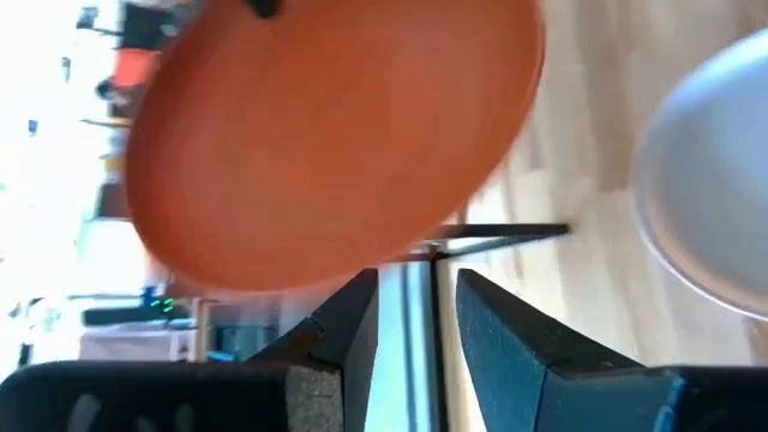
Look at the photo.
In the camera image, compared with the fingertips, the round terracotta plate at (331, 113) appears higher.
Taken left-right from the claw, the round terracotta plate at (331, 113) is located 3.5 centimeters to the left.
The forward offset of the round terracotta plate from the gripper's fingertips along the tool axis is 8.6 centimeters.
